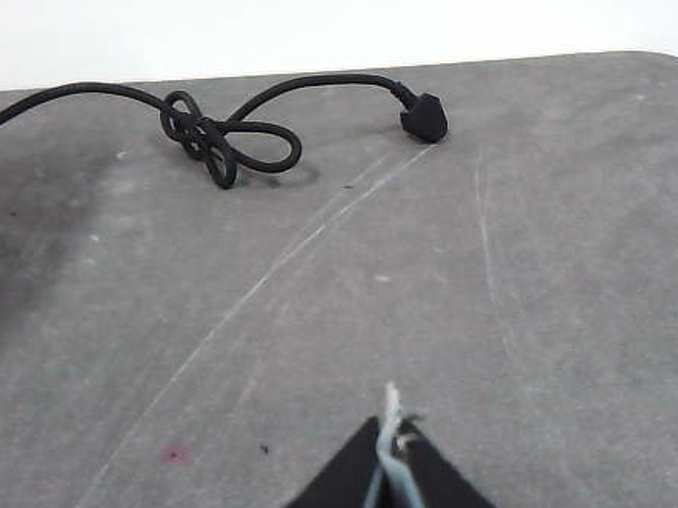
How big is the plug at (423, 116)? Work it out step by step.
Actual size ≈ 3.5 cm
Opposite edges: (412, 104), (442, 137)
Size in pixels = √((442 - 412)² + (137 - 104)²) = 45 px
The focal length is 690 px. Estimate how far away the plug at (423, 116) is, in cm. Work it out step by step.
Depth = focal length × actual size / size in pixels = 690 × 3.5 / 45 = 53.7 cm
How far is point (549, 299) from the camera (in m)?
0.370
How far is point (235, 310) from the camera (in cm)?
36.7
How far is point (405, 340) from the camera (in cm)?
34.2
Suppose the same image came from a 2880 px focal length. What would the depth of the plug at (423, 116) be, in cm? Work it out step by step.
Depth = focal length × actual size / size in pixels = 2880 × 3.5 / 45 = 224.0 cm
